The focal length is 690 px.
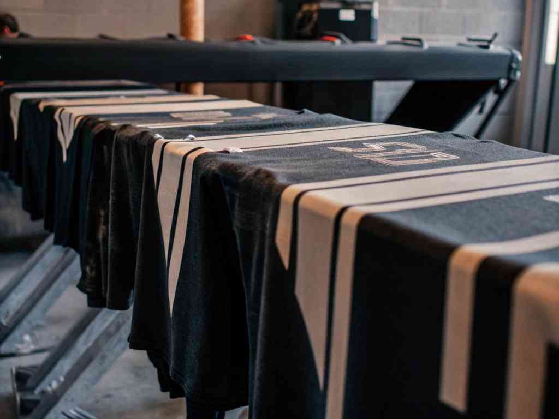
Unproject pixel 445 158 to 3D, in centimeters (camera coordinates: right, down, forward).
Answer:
(20, -6, 82)

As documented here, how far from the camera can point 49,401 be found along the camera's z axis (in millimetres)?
1587

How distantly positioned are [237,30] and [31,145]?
7.99 ft

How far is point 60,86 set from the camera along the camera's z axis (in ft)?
6.70

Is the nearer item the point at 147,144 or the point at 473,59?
the point at 147,144

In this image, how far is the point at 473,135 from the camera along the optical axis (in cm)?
443

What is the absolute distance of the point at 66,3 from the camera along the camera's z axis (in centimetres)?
341

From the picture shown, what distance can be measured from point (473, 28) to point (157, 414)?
3645 mm

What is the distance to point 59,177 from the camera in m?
1.39

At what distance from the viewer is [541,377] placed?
15.6 inches

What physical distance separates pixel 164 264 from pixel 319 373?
1.20 ft

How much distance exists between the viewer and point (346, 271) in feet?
1.78

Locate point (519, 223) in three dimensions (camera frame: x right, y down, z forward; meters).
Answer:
(0.19, 0.01, 0.53)

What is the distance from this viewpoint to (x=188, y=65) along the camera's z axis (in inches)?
97.0

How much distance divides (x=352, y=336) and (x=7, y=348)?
1.89m

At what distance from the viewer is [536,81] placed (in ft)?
15.9

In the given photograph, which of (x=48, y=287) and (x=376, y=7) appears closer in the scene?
(x=48, y=287)

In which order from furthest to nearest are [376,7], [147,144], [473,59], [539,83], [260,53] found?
[539,83] → [376,7] → [473,59] → [260,53] → [147,144]

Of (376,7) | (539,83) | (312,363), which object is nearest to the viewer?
(312,363)

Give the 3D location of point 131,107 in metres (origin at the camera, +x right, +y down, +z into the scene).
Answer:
(-0.32, -0.22, 1.50)

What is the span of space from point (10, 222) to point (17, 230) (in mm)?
50

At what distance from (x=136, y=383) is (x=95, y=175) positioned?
103cm

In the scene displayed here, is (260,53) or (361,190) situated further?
(260,53)
